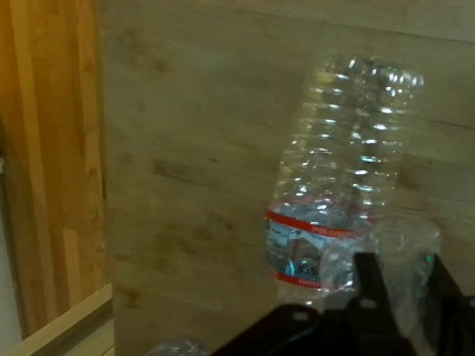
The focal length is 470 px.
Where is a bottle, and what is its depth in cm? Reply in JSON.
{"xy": [343, 153], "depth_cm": 28.5}
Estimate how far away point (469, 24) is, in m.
0.27
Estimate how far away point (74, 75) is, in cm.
139.5
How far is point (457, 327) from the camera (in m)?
0.12
